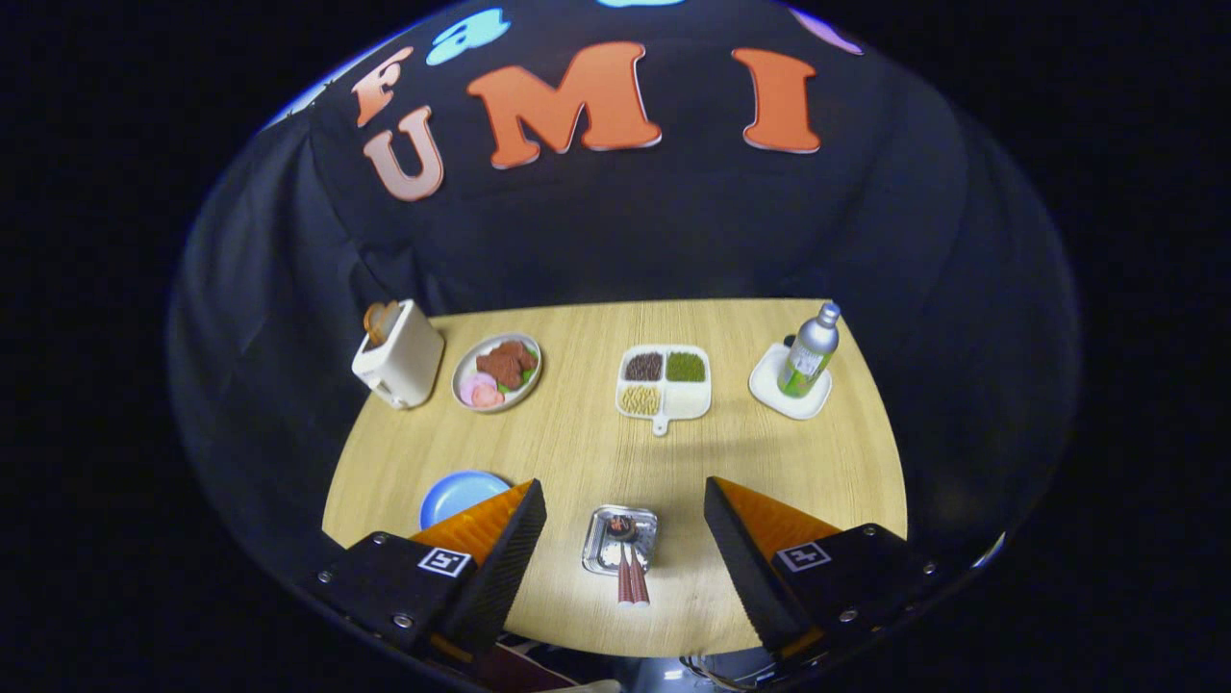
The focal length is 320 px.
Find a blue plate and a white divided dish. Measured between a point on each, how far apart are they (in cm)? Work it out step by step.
Blue plate: at (467, 487), depth ~ 41.8 cm
White divided dish: at (681, 396), depth ~ 47.4 cm
Gap in the image plane ~ 37.5 cm
Depth gap = 47.4 - 41.8 = 5.6 cm
Straight-line distance = sqrt(gap in the image plane**2 + depth gap**2) = sqrt(37.5**2 + 5.6**2) = 37.9 cm
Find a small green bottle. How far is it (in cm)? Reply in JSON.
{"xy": [814, 347], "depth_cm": 34.1}
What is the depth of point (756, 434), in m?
0.42
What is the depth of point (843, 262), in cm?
57.0
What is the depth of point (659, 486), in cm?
39.6
